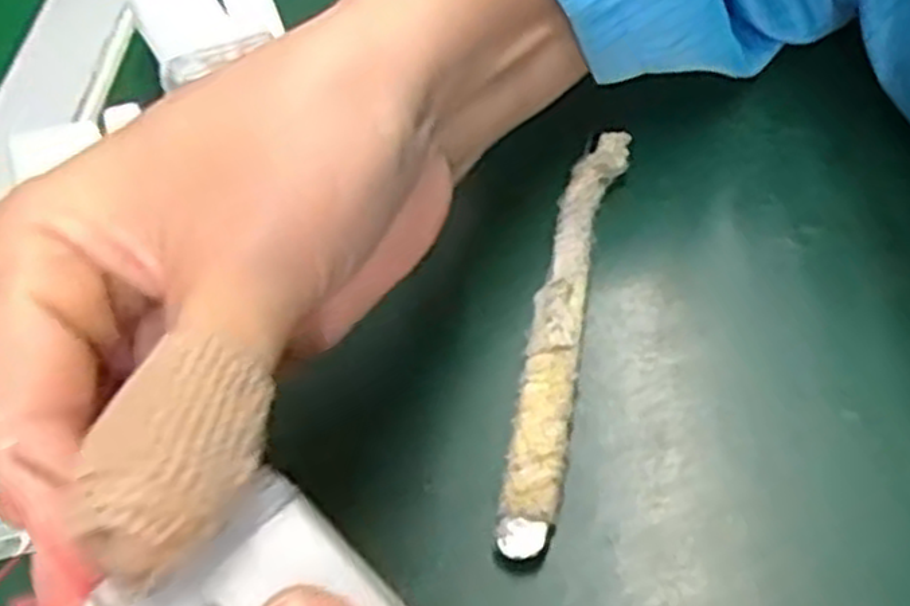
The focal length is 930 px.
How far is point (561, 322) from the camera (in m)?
0.233
